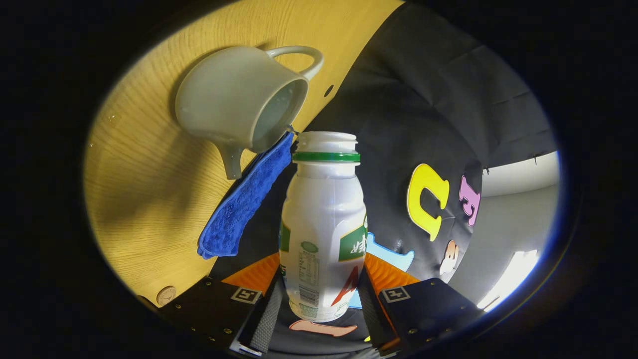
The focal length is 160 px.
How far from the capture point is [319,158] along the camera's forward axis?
8.0 centimetres

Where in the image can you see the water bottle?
(323, 224)

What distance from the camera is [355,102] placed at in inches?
22.06

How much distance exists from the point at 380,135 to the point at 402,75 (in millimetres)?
421

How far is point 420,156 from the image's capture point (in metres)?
0.577

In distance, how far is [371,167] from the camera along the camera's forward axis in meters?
0.504

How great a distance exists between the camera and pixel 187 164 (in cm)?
14.2

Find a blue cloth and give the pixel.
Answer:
(244, 199)

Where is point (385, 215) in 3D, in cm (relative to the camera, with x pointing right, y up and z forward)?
(20.7, -11.7, 47.0)

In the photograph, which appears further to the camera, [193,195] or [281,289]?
[193,195]

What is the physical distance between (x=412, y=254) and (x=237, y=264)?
61.0cm

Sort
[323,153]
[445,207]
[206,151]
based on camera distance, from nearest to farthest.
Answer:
1. [323,153]
2. [206,151]
3. [445,207]

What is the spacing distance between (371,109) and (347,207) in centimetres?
63.6

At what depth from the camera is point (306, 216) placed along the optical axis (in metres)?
0.080

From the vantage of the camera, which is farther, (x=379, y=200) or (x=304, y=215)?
(x=379, y=200)

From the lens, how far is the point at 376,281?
0.081m

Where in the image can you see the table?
(145, 190)

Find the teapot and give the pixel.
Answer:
[234,99]

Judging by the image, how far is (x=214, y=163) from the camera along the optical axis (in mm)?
199

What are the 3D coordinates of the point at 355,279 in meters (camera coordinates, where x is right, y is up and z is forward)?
(0.025, -0.079, 0.093)

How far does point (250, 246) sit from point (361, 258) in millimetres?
410
